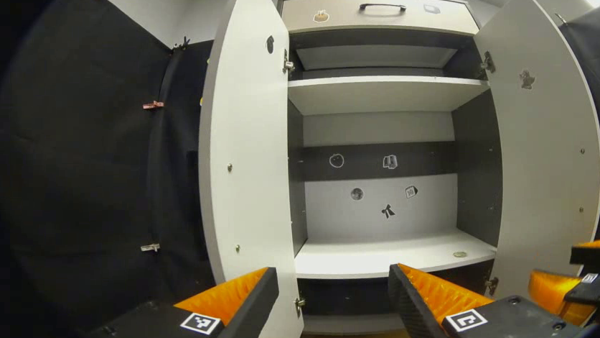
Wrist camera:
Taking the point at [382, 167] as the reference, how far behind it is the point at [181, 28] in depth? About 0.401 m
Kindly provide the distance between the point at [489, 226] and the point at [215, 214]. About 0.591 m
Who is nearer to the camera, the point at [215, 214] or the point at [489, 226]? The point at [215, 214]
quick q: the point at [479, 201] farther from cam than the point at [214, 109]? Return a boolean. True
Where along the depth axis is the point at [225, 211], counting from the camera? About 0.227 m
